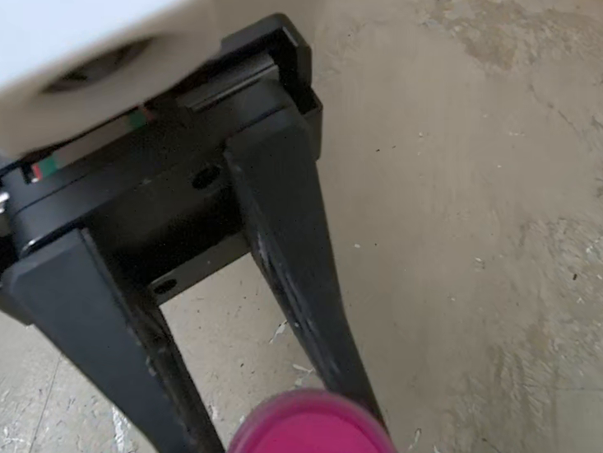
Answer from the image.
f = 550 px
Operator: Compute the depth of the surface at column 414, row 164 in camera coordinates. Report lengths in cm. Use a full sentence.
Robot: The surface at column 414, row 164 lies at roughly 38.2 centimetres from the camera.
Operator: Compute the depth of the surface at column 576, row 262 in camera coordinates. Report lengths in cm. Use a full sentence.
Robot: The surface at column 576, row 262 lies at roughly 35.9 centimetres from the camera.
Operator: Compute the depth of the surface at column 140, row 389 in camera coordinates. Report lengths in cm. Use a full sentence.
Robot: The surface at column 140, row 389 lies at roughly 12.0 centimetres from the camera.
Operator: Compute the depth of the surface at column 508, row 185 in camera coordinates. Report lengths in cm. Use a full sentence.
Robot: The surface at column 508, row 185 lies at roughly 38.0 centimetres from the camera.
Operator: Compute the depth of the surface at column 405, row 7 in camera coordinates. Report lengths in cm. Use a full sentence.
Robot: The surface at column 405, row 7 lies at roughly 44.9 centimetres from the camera.
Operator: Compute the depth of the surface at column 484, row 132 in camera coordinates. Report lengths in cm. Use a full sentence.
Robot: The surface at column 484, row 132 lies at roughly 39.9 centimetres from the camera.
